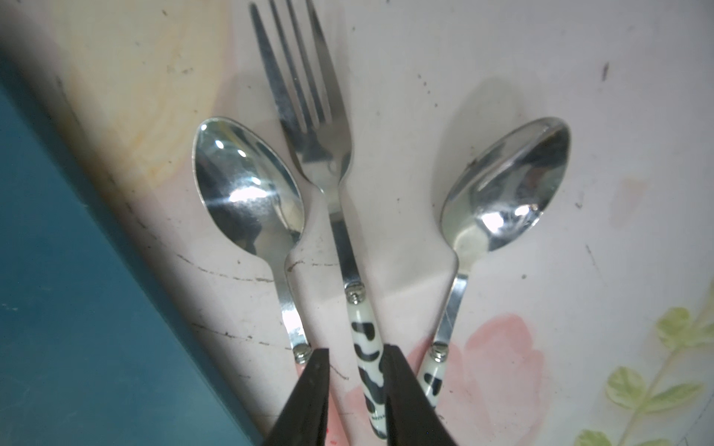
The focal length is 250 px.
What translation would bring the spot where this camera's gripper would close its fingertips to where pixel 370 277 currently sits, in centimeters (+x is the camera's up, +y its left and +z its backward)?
(2.7, -0.7, -1.4)

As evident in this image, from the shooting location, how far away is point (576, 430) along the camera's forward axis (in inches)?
5.52

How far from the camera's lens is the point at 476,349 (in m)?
0.12

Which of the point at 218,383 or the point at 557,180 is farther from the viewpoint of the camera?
the point at 218,383

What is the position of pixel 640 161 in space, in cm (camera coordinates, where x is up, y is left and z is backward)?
(2.1, -11.0, -9.6)

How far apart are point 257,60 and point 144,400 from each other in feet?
0.54

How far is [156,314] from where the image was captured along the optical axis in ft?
0.34

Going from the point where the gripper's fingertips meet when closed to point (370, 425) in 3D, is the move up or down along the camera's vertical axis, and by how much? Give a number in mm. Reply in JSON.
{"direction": "down", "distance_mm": 57}

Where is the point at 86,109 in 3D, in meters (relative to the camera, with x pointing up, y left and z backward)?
(0.036, 0.095, -0.089)

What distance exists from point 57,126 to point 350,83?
107 mm

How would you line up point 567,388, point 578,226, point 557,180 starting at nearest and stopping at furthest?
1. point 557,180
2. point 578,226
3. point 567,388

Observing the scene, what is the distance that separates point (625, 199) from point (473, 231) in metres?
0.07

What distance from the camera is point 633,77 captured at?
8.7 centimetres

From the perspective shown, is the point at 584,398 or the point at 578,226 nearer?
the point at 578,226

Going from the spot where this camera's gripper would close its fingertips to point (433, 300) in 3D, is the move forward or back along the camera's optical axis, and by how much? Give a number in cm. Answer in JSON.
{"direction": "forward", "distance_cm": 1.8}

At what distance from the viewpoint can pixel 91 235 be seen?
101mm

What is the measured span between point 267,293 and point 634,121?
15.7 centimetres

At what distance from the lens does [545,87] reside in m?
0.09

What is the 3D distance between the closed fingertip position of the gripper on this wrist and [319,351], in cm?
1.5

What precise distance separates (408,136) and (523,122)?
0.138 feet

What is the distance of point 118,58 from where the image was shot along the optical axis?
0.277ft

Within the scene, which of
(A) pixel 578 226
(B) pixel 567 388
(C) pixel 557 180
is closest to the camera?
(C) pixel 557 180

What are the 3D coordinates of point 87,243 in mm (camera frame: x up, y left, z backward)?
(-9, 108, -102)

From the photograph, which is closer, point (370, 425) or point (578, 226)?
point (578, 226)

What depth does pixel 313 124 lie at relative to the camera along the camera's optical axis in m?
0.09

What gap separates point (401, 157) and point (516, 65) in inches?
1.87

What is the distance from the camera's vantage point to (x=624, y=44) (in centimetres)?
8.4
